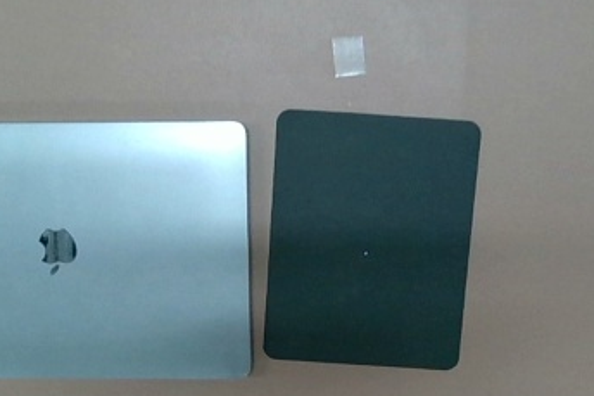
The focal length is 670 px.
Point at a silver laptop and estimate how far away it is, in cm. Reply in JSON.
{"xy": [64, 249], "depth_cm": 53.8}
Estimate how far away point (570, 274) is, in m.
0.551
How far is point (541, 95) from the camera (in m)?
0.532
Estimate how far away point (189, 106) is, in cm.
53.5
